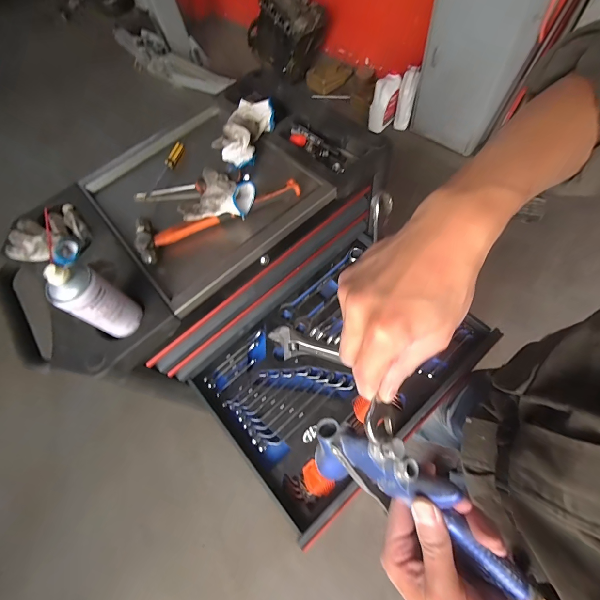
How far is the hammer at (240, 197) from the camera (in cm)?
61.5
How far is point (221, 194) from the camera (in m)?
0.587
